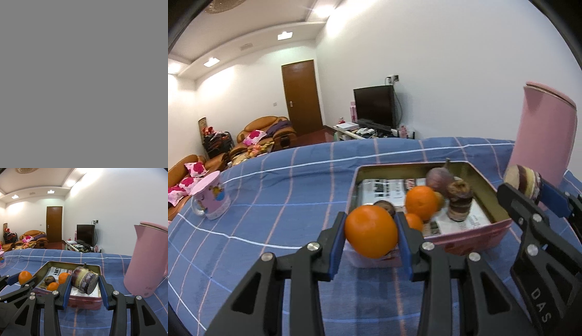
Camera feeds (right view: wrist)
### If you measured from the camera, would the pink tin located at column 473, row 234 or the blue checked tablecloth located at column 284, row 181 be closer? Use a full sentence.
Of the pink tin located at column 473, row 234 and the blue checked tablecloth located at column 284, row 181, the shallower in depth is the pink tin.

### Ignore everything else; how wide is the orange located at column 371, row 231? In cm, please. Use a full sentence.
Edge to edge, the orange located at column 371, row 231 spans 3.3cm.

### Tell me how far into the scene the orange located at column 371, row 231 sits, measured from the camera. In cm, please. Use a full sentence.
The orange located at column 371, row 231 appears at a camera distance of 9.3cm.

